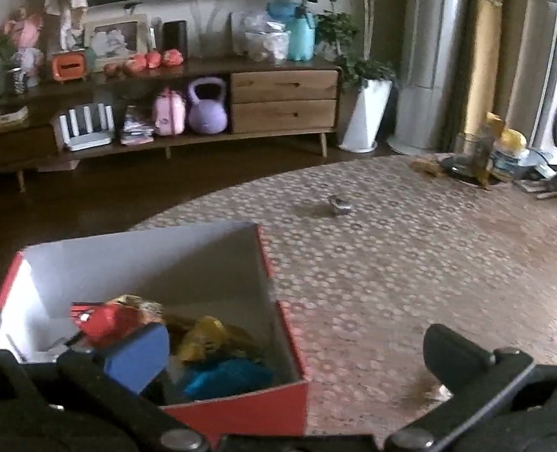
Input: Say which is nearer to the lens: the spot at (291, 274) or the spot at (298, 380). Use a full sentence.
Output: Depth-wise, of the spot at (291, 274) and the spot at (298, 380), the nearer is the spot at (298, 380).
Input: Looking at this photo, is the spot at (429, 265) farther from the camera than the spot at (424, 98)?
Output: no
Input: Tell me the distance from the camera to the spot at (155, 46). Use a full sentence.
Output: From the viewpoint of this photo, the spot at (155, 46) is 175.6 cm away.
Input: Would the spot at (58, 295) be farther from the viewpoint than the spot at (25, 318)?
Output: yes
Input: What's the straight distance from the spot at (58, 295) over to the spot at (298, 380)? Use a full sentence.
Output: Between the spot at (58, 295) and the spot at (298, 380), the distance is 31.5 cm.
